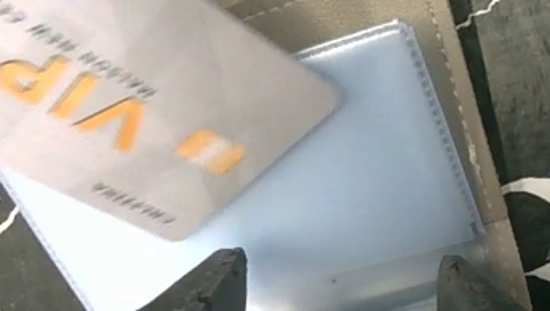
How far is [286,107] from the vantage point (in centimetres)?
12.8

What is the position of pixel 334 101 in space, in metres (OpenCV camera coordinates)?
(0.011, -0.010, 0.129)

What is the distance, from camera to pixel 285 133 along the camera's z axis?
0.430 ft

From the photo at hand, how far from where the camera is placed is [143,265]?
0.160 m

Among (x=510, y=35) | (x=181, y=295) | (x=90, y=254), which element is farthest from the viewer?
(x=90, y=254)

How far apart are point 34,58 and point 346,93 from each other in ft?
0.177

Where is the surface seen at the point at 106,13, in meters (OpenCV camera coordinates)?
(-0.026, -0.022, 0.111)

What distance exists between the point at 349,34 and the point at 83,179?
5.6cm

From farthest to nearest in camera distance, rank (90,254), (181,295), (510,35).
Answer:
(90,254) → (510,35) → (181,295)

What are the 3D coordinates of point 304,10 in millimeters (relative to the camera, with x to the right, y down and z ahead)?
(6, -28, 135)

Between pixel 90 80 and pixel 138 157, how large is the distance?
0.060 ft

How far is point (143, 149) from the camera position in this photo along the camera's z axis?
0.128 meters

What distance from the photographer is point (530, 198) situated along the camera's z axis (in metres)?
0.142

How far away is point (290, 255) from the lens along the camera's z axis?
0.484 ft

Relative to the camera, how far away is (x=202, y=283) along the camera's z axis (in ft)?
0.410

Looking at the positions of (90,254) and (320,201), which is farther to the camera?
(90,254)

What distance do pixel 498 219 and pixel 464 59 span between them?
0.113 feet

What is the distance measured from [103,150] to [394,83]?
54 millimetres

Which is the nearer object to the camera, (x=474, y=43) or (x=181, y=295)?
(x=181, y=295)

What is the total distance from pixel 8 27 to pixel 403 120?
69 mm

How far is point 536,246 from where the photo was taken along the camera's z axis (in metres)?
0.142

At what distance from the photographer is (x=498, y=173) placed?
14.4cm
